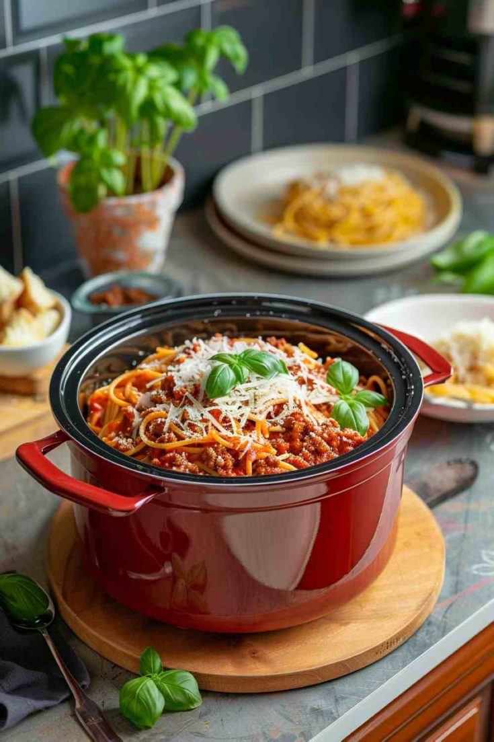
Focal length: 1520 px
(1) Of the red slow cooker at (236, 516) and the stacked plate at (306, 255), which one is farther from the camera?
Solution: The stacked plate.
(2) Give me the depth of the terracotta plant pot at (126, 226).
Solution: About 4.8 feet.
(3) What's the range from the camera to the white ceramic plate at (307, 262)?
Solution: About 5.1 feet.
